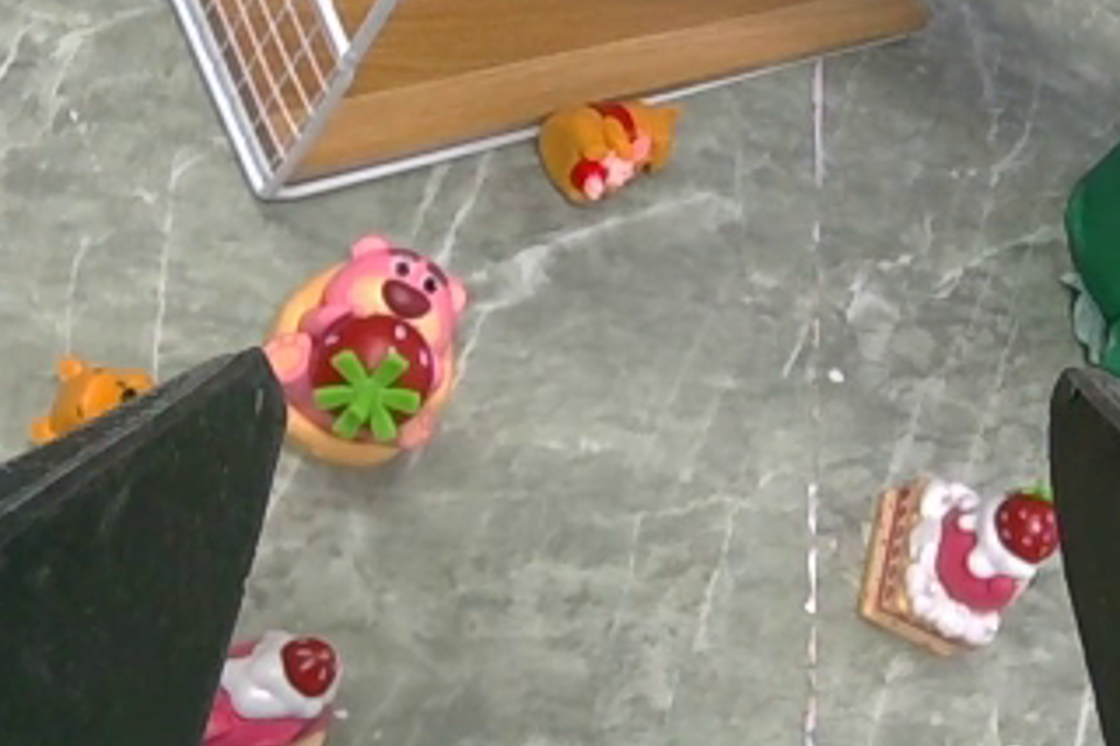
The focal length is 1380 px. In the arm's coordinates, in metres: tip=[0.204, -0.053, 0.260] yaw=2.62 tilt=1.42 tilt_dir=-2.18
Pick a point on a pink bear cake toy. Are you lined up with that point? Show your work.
Pink bear cake toy: at (362, 334)
Where the gripper would land if it went straight down: (147, 716)
Error right in the image ≈ 0.023 m
Error up in the image ≈ 0.090 m
Image right, in the arm's axes = (cos(yaw), sin(yaw)) = (cos(2.62), sin(2.62)) = (-0.867, 0.498)
Image up, in the arm's axes = (-sin(yaw), cos(yaw)) = (-0.498, -0.867)
Move = error right · image right + error up · image up = 0.023 · (-0.867, 0.498) + 0.090 · (-0.498, -0.867) = (-0.065, -0.067) m
Target = tip + move = (0.204, -0.053) + (-0.065, -0.067) = (0.139, -0.120) m
Length of the move = √((-0.065)² + (-0.067)²) = 0.093 m
Lined up (within 0.02 m)? 0.093 ≥ 0.02, so no
